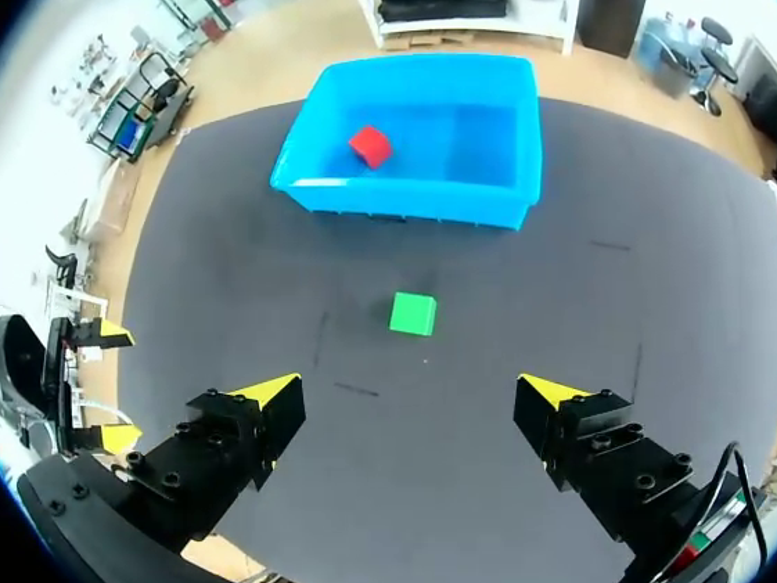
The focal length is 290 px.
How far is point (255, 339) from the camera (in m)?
0.28
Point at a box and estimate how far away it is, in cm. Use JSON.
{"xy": [413, 313], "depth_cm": 22.6}
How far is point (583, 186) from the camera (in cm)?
25.0
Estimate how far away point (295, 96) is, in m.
1.40
